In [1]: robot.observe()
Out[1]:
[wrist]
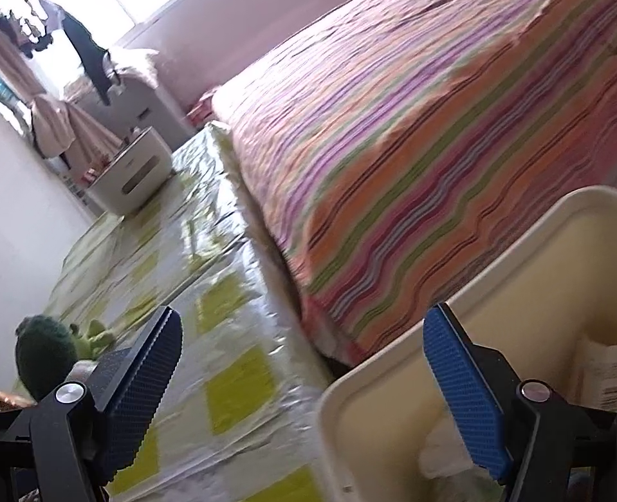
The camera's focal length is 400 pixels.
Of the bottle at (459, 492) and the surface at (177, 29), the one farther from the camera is the surface at (177, 29).
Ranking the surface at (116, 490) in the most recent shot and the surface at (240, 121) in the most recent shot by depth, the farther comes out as the surface at (240, 121) in the most recent shot.
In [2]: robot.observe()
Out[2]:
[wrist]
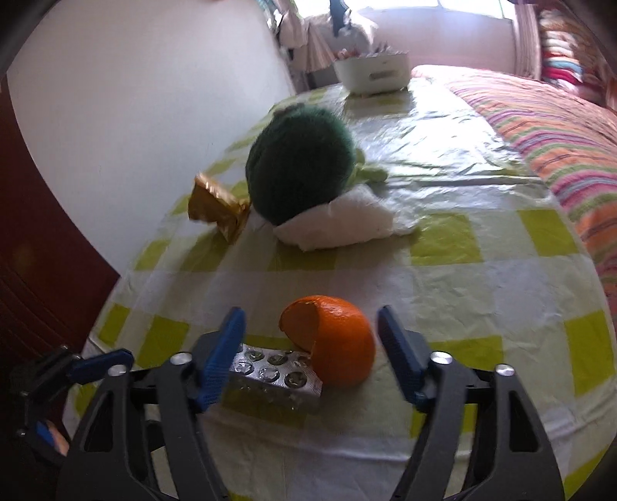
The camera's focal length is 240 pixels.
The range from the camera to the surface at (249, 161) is 0.20 m.
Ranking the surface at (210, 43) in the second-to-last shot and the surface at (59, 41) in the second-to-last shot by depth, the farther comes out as the surface at (210, 43) in the second-to-last shot.
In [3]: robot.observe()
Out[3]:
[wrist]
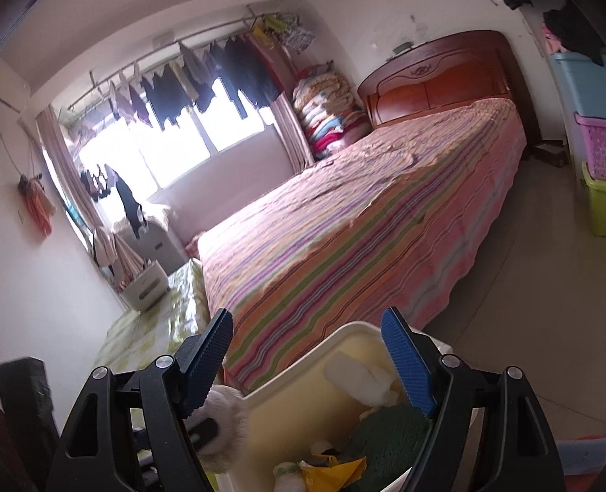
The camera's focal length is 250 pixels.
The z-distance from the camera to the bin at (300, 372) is 0.23 m.
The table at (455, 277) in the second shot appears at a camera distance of 0.14 m.
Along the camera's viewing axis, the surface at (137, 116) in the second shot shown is 0.42 m out.
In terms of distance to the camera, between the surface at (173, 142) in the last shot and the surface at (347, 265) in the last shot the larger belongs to the surface at (173, 142) in the last shot.
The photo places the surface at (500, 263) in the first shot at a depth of 0.20 m.
